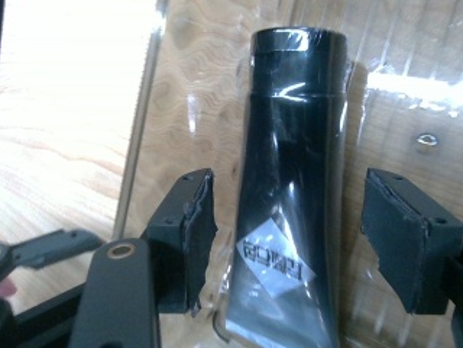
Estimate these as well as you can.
What's the z-distance of the grey diamond-shaped label from the camera?
A) 0.061 metres
B) 0.284 metres
C) 0.132 metres
D) 0.614 metres
-> C
Wider than 0.015 metres? I mean the grey diamond-shaped label.
A) No
B) Yes
-> B
